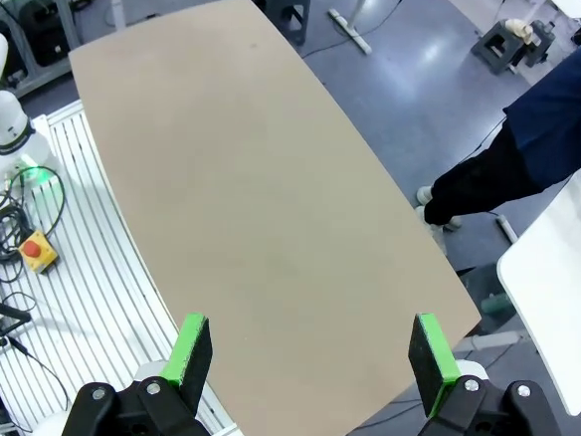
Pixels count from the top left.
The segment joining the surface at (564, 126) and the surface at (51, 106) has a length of 2.5 m.
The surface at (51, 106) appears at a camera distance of 1.8 m.
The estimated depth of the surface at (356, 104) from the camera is 2.1 m.
